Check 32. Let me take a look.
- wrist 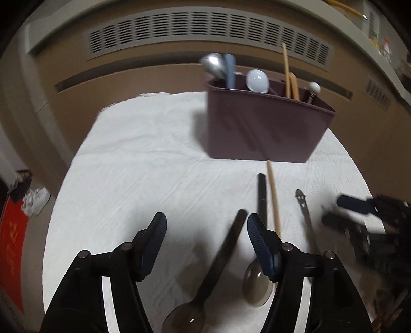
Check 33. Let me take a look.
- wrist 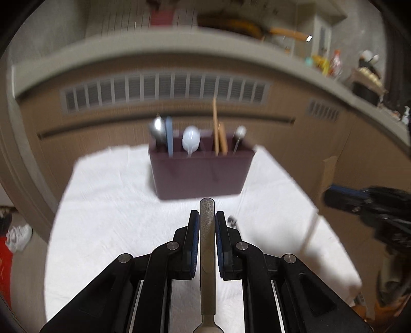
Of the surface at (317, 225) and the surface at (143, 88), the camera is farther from the surface at (143, 88).
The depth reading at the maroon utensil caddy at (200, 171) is 0.266 m.
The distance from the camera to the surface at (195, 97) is 0.363 m.
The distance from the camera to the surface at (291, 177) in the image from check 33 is 0.691 m.
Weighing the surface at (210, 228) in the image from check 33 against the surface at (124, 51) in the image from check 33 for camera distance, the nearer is the surface at (210, 228) in the image from check 33.
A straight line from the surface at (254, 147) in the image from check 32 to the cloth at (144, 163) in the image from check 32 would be 0.153 m long.
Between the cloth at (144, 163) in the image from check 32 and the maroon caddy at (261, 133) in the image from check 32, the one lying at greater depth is the cloth.
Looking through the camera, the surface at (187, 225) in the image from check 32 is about 0.164 m away.
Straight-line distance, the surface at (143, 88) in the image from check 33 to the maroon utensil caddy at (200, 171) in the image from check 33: 0.246 m.
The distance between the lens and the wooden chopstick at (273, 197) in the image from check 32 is 0.191 m.
